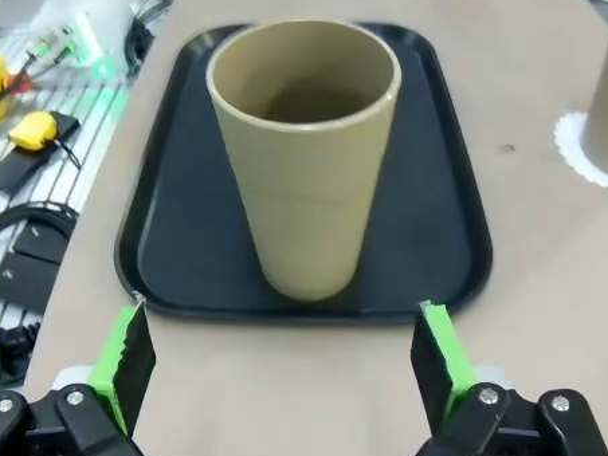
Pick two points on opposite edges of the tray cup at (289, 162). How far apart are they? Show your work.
Real size ~ 7.4 cm
Opposite edges: (236, 178), (387, 135)
Size in pixels = sqrt((387 - 236)**2 + (178 - 135)**2) = 157 px
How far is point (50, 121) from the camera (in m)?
0.634
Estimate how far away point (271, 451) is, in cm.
24.8
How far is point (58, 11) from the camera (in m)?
0.701
